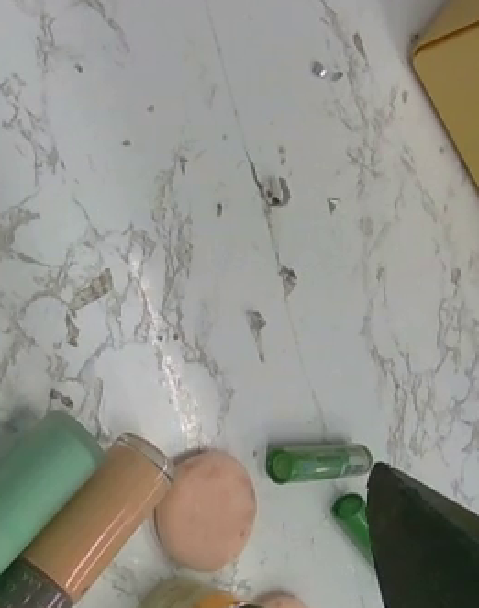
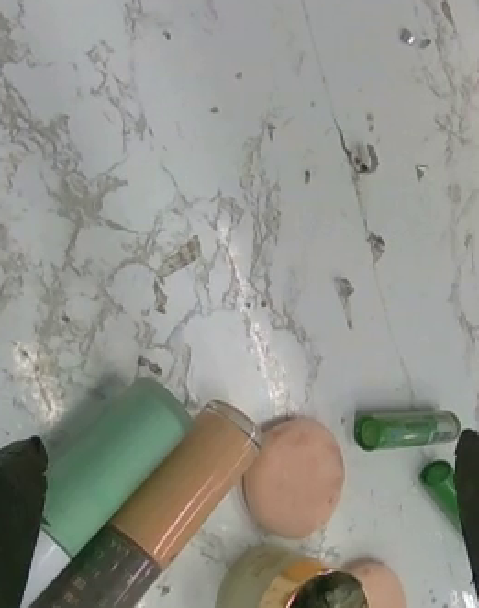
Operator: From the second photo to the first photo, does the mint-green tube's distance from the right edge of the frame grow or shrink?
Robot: grow
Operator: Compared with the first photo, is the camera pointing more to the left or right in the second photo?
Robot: left
